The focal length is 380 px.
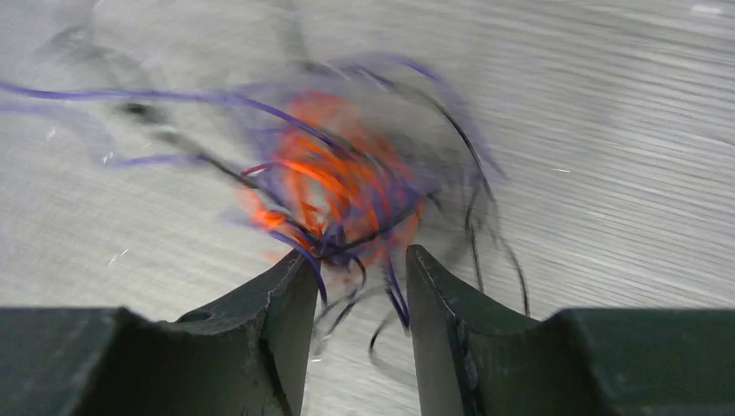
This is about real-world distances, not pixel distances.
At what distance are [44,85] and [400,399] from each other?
23.2cm

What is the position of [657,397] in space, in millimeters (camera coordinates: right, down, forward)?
(23, 15, 30)

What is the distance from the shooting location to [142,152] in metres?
0.180

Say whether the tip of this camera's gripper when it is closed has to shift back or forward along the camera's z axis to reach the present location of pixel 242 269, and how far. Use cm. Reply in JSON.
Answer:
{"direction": "forward", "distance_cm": 3.3}

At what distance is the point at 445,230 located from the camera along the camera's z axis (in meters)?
0.156

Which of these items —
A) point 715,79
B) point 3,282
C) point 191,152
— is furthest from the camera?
point 3,282

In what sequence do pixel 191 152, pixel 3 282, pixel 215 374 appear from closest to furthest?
1. pixel 215 374
2. pixel 191 152
3. pixel 3 282

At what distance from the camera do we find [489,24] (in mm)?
134

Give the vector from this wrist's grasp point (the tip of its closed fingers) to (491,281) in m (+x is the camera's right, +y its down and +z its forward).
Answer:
(0.054, 0.013, 0.007)

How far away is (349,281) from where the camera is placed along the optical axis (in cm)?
17.1

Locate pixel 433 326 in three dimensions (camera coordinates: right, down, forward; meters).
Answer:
(0.015, 0.027, 0.085)

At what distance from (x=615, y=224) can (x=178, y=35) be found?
19.5 centimetres

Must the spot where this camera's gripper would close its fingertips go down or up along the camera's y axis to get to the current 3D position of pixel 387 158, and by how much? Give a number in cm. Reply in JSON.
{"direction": "up", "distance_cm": 3.8}

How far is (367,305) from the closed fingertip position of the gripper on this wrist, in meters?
0.035

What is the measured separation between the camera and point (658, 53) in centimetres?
12.5

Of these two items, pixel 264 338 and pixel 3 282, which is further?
pixel 3 282

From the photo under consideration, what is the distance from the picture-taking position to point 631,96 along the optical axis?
0.426 feet

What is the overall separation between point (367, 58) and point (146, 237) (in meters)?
0.142

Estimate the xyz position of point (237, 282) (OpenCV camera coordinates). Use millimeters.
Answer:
(-66, 36, 185)

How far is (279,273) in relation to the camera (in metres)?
0.107

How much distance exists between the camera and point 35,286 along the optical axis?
0.217m

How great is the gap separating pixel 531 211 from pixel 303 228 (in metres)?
0.096

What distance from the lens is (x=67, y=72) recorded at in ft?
0.584

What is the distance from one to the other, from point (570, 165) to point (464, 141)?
1.59 inches

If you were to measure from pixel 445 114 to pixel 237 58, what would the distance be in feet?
0.296

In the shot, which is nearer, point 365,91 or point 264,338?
point 264,338
